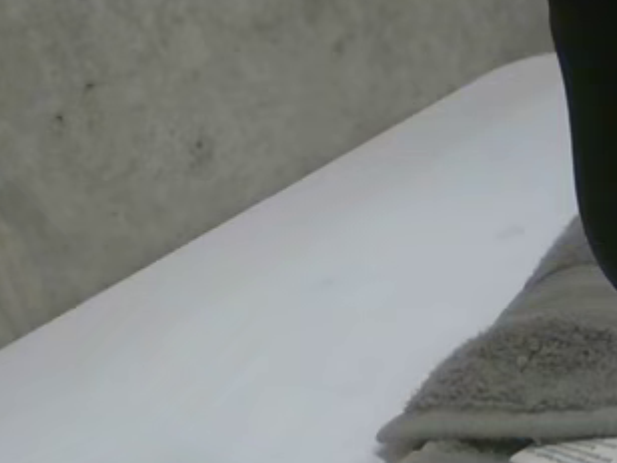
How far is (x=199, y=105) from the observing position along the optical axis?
73.4 centimetres

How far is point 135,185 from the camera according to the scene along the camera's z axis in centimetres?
70.0

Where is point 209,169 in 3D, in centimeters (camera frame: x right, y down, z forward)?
(-9.5, -6.0, 74.3)

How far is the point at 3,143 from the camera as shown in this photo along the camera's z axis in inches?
24.81

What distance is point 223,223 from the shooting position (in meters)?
0.753

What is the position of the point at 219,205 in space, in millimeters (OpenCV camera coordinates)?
(-86, -26, 750)

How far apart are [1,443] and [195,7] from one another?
425 mm

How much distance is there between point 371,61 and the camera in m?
0.854

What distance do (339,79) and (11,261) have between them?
384 mm

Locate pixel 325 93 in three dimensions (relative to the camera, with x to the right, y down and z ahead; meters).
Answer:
(0.017, -0.146, 0.819)

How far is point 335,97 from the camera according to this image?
828 millimetres

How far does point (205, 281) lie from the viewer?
2.056ft

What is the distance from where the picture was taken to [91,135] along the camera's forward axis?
2.209 feet

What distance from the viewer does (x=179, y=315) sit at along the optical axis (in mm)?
579

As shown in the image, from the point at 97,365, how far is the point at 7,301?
142 millimetres

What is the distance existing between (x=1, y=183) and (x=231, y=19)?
0.889 ft
